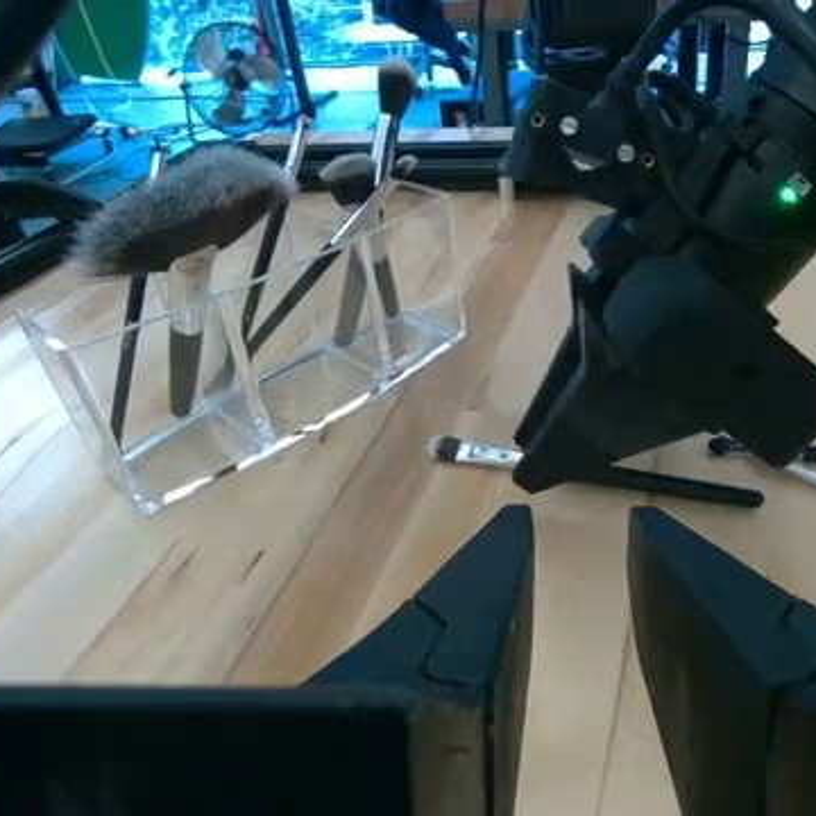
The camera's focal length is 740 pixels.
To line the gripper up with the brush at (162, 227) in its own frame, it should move 12.7 cm to the left and 3.2 cm up.
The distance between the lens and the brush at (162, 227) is 23.9 cm.
